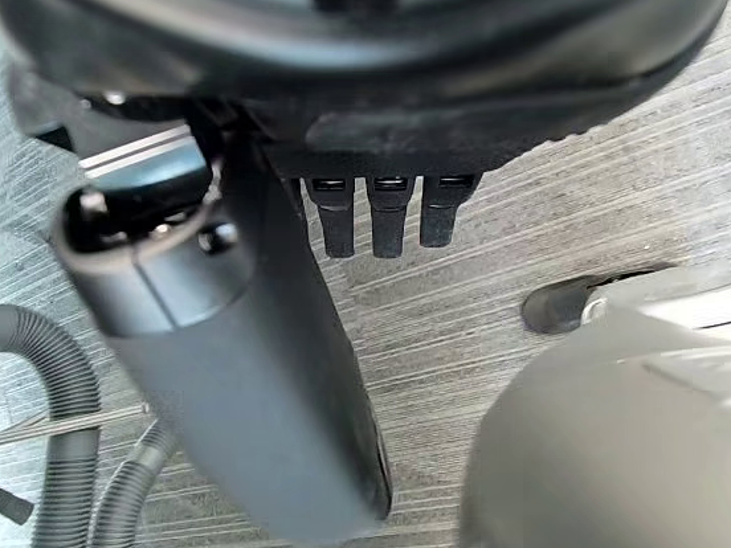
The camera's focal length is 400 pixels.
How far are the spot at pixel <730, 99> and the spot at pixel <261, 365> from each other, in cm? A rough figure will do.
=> 71
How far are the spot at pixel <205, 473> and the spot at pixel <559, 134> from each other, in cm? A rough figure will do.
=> 8
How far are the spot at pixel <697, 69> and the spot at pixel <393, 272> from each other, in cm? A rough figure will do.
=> 49
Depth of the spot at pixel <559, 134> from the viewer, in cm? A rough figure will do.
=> 6
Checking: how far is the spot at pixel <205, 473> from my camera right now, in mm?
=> 71
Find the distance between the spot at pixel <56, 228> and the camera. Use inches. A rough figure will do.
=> 2
